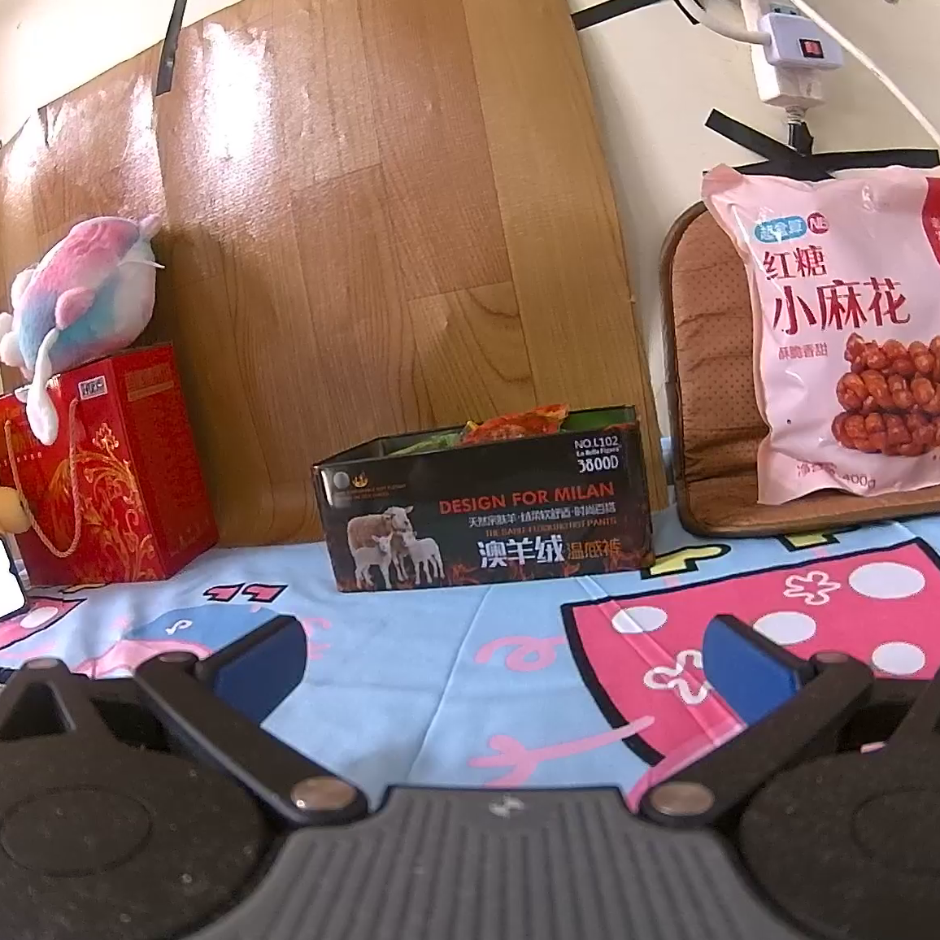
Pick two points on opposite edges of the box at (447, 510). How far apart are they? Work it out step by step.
Physical span ~ 19.5 cm
Edges: (322, 526), (644, 485)
Span in pixels = sqrt((644 - 322)**2 + (526 - 485)**2) = 325 px
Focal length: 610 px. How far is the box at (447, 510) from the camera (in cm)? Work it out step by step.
Distance from the camera = focal length * physical span / span in pixels = 610 * 19.5 / 325 = 36.6 cm
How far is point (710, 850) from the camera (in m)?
0.049
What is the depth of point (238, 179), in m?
0.458
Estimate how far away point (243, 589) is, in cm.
39.4
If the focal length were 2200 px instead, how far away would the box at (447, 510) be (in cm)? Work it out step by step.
Distance from the camera = focal length * physical span / span in pixels = 2200 * 19.5 / 325 = 132.0 cm
